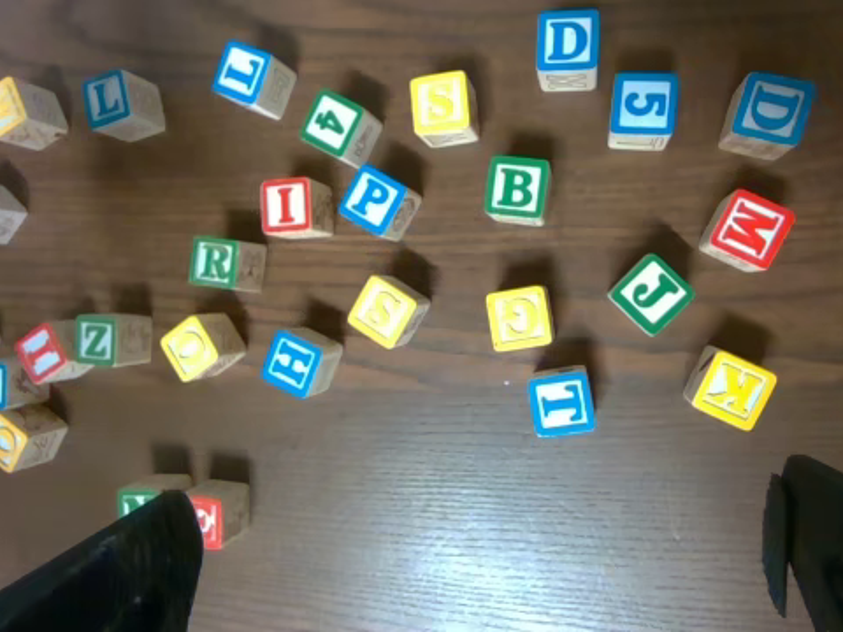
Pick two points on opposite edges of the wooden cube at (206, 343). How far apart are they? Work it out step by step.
Actual span ≈ 4.0 cm
Edge pixels: (172, 365), (232, 327)
Span in the image = √((232 − 172)² + (365 − 327)²) = 71 px
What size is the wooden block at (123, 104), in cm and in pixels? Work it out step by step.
Actual span ≈ 4.1 cm
Edge pixels: (117, 71), (130, 140)
Span in the image = √((130 − 117)² + (140 − 71)²) = 70 px
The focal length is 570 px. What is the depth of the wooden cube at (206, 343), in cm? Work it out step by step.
Depth = focal length × actual span ÷ span in the image = 570 × 4.0 ÷ 71 = 32.1 cm
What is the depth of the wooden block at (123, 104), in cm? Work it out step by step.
Depth = focal length × actual span ÷ span in the image = 570 × 4.1 ÷ 70 = 33.4 cm
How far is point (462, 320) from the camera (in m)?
0.33
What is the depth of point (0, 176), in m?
0.39
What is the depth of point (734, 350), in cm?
29.8
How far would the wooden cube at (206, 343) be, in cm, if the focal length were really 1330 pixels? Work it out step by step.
Depth = focal length × actual span ÷ span in the image = 1330 × 4.0 ÷ 71 = 74.9 cm
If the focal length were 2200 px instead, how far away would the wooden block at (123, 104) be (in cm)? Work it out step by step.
Depth = focal length × actual span ÷ span in the image = 2200 × 4.1 ÷ 70 = 128.9 cm
